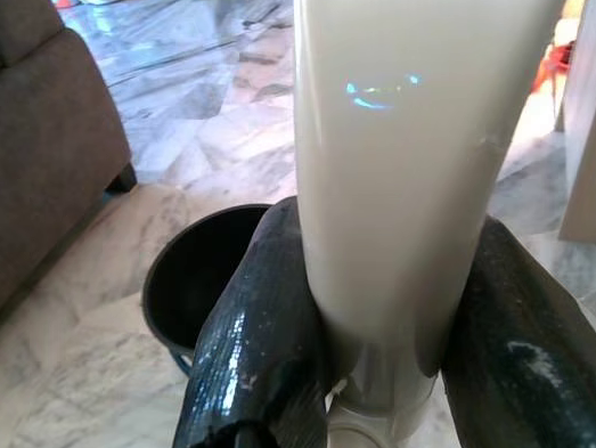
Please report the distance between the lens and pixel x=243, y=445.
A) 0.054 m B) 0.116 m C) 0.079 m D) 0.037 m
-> C
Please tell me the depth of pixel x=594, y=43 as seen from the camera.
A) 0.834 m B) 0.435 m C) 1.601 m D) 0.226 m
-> A
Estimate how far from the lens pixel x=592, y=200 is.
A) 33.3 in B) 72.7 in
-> A
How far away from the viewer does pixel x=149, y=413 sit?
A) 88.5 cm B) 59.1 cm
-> A
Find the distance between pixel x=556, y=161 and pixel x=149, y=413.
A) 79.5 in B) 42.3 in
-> B
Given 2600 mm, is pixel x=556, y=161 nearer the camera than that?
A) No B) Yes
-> B
